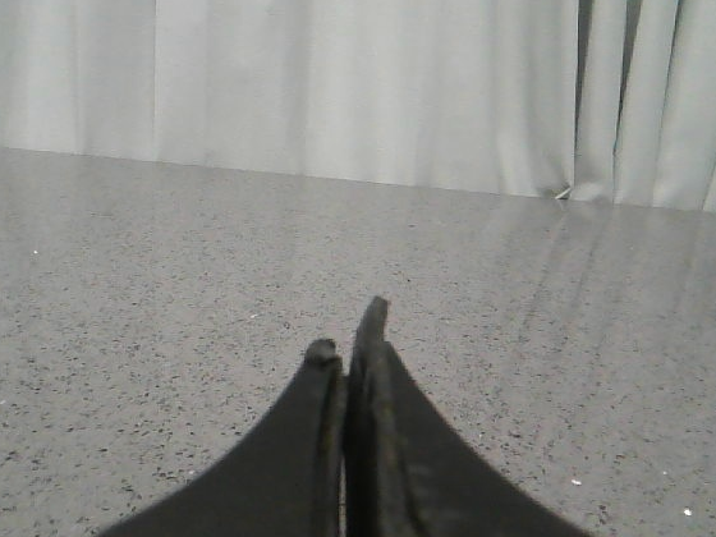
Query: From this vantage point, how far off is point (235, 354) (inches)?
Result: 13.7
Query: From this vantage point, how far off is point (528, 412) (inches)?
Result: 12.7
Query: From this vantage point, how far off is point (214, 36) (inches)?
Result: 28.6
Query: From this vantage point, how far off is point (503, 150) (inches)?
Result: 31.0
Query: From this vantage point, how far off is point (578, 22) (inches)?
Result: 28.6
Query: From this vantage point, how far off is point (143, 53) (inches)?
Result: 28.8
